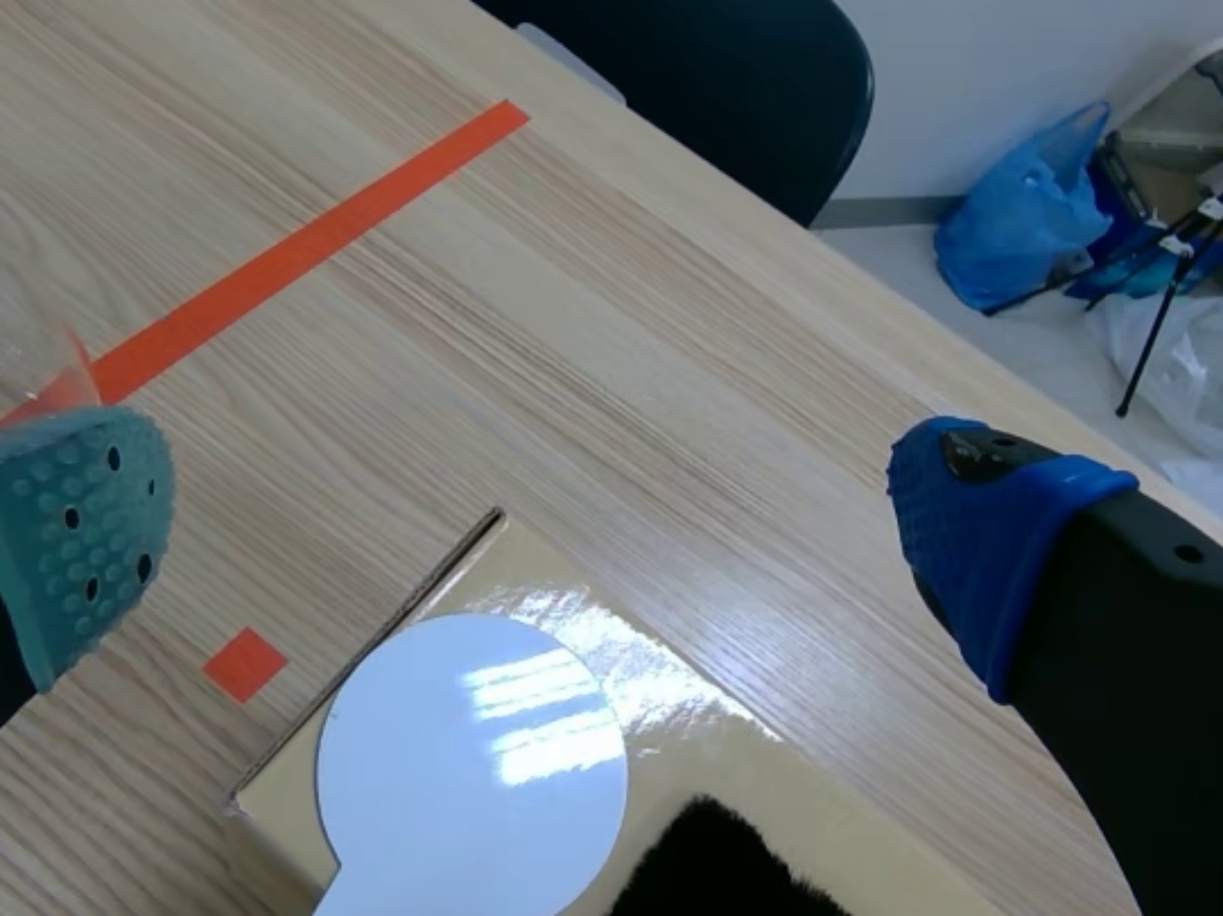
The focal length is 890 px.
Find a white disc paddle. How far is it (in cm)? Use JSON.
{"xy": [471, 749], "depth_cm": 19.7}
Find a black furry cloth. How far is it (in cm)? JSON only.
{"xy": [713, 901], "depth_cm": 19.2}
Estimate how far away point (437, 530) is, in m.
0.34
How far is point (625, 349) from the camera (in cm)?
42.4
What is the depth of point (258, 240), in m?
0.39
